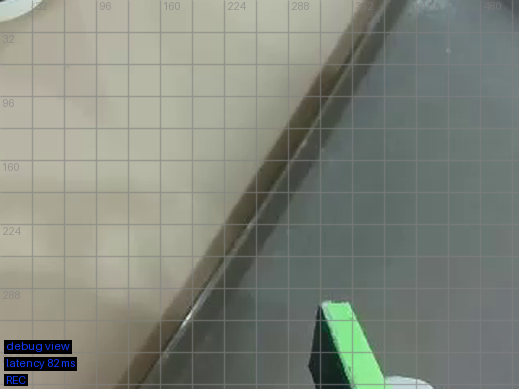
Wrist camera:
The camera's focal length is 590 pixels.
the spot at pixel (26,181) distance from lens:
23.3 centimeters
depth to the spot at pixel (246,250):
25.7 centimeters
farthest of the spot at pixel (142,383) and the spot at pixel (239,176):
The spot at pixel (239,176)
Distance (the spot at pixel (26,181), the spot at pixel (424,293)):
19.7 centimeters
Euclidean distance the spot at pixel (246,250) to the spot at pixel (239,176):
3.4 centimeters
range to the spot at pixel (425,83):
29.6 centimeters
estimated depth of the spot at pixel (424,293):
28.7 centimeters
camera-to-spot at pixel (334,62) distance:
28.3 centimeters
